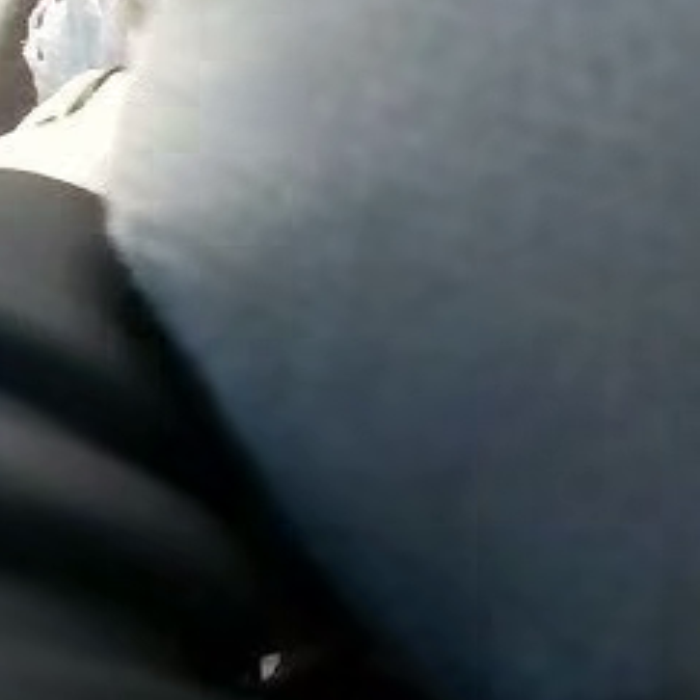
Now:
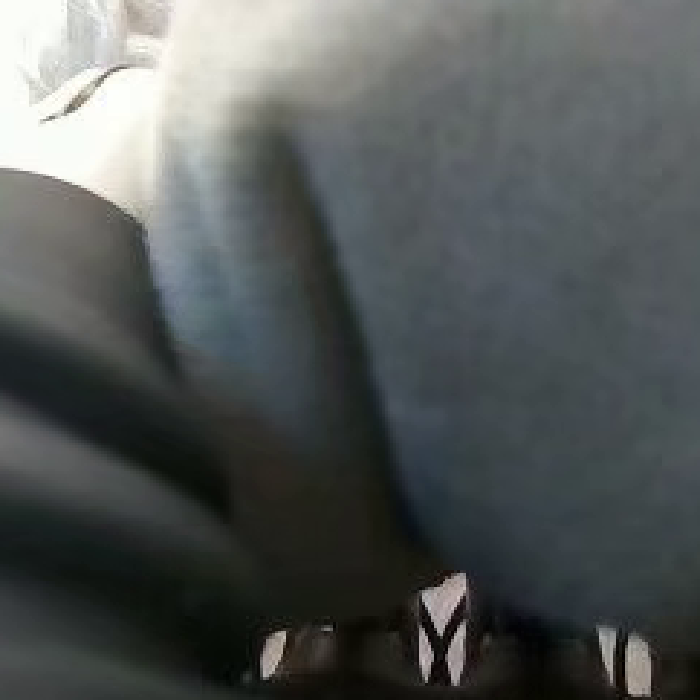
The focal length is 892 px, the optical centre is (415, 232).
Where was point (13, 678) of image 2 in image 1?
on the gripper
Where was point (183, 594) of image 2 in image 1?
on the gripper
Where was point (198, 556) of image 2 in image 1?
on the gripper
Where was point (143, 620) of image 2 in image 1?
on the gripper
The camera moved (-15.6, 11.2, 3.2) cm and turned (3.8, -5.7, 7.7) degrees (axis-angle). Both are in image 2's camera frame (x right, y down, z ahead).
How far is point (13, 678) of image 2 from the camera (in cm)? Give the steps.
In image 1: it moves with the camera, so can't triangulate
Depth: about 4.4 cm
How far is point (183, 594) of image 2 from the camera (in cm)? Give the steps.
In image 1: it moves with the camera, so can't triangulate
Depth: about 5.5 cm
